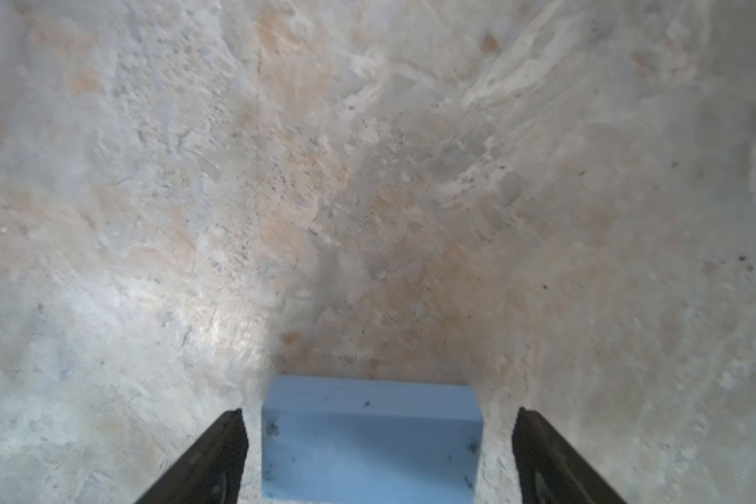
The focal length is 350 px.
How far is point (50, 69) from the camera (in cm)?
9.2
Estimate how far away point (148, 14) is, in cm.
8.9
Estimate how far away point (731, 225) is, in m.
0.10
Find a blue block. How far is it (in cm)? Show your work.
Location: (365, 443)
Edge pixels: (262, 436), (479, 449)
Size in pixels = √((479 - 262)² + (449 - 436)²) = 217 px
True size ≈ 5.9 cm
Depth = focal length × true size / size in pixels = 350 × 5.9 / 217 = 9.5 cm
